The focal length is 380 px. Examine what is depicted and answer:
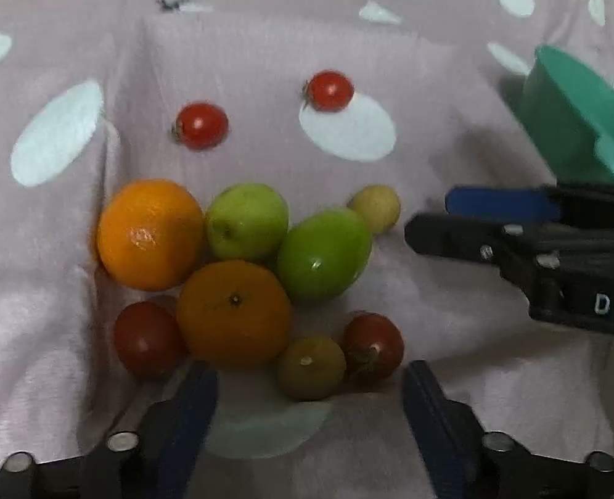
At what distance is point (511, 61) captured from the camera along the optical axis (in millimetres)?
407

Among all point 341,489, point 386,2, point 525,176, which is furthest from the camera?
point 386,2

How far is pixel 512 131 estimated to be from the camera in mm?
246

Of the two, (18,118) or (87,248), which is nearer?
(87,248)

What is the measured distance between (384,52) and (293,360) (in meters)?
0.262

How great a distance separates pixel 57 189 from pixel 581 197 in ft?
0.815

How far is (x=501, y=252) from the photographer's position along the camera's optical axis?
4.82 inches

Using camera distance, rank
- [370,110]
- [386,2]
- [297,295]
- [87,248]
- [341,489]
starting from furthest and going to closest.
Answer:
[386,2] → [370,110] → [297,295] → [87,248] → [341,489]

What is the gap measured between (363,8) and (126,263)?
36.2 centimetres

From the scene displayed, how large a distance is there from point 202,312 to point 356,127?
0.174m

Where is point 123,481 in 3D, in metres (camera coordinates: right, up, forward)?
(-0.037, -0.046, 0.060)

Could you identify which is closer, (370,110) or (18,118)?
(18,118)

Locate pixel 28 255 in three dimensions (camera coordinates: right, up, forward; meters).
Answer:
(-0.124, -0.001, 0.137)

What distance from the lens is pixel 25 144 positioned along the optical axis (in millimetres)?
172

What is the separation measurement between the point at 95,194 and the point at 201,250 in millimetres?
55

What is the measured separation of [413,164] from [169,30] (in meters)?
0.197

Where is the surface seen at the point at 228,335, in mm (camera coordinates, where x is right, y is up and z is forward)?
(-27, -29, 126)

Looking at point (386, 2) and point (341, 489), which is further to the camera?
point (386, 2)

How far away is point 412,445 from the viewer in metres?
0.117

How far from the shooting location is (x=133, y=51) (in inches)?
7.96

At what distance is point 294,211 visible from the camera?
199 mm

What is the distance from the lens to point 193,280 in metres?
0.133

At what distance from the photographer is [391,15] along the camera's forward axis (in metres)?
0.320
